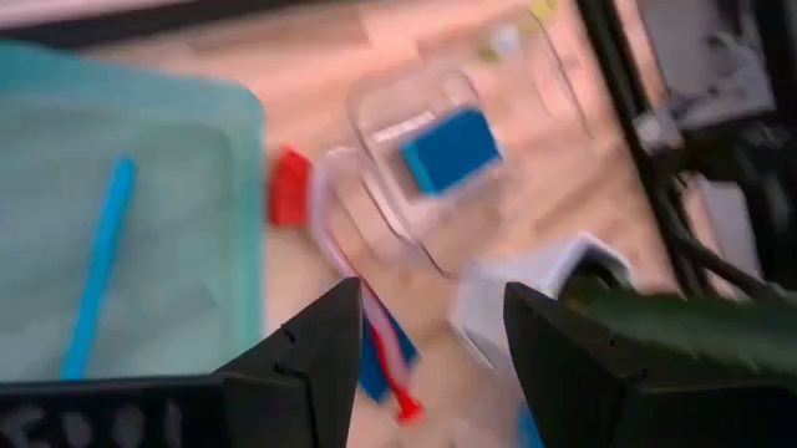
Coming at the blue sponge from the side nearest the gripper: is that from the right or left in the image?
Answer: left
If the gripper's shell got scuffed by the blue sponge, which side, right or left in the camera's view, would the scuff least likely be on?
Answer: left
